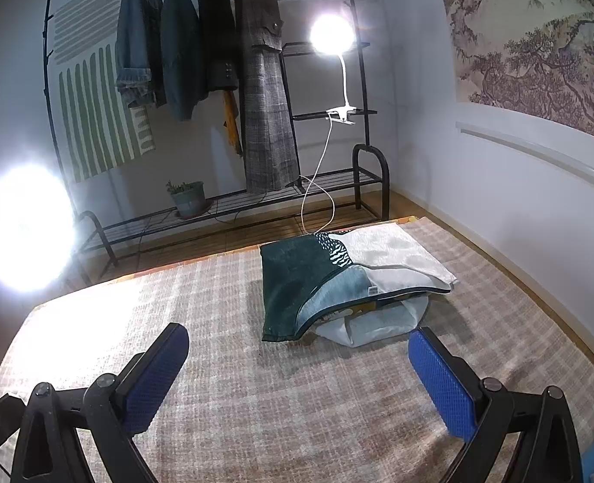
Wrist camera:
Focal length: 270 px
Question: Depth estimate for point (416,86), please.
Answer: 1111 mm

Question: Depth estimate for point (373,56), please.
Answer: 1232 mm

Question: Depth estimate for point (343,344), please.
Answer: 327 mm

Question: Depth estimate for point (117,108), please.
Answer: 785 mm

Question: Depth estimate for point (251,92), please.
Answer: 734 mm

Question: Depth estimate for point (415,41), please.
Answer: 953 mm

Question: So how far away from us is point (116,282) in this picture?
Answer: 536 mm

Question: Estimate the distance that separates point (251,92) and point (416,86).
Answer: 916 mm

